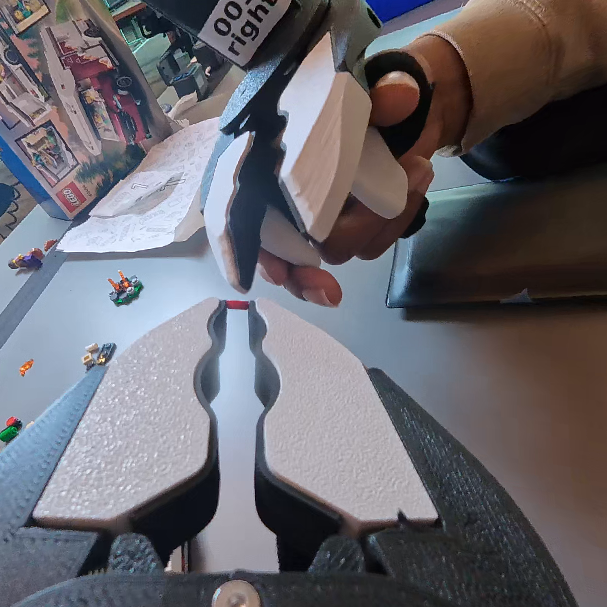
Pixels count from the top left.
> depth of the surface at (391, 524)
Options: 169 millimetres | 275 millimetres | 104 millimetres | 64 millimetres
64 millimetres
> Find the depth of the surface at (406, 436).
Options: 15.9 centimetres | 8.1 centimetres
8.1 centimetres
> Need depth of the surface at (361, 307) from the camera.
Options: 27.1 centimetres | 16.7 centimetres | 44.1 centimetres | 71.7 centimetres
27.1 centimetres
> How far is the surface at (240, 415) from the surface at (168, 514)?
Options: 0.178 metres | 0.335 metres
0.178 metres
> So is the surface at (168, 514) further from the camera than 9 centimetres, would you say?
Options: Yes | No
No
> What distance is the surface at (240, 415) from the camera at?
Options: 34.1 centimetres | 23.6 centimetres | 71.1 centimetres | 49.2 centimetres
23.6 centimetres
